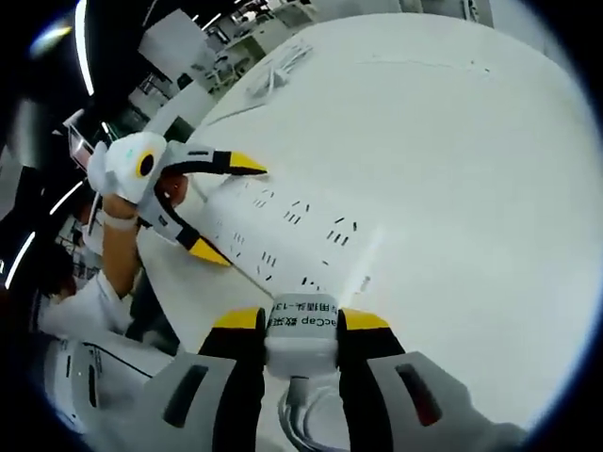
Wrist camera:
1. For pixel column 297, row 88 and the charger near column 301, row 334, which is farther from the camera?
Pixel column 297, row 88
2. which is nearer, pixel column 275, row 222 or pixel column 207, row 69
Pixel column 275, row 222
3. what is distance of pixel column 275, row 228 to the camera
7.5in
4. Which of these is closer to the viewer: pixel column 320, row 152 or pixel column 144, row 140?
Pixel column 144, row 140
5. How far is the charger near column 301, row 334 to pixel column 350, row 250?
3.8in
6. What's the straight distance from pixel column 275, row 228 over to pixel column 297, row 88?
11.7in
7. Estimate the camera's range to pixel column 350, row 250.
6.4in
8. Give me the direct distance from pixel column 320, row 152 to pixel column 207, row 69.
154.5in
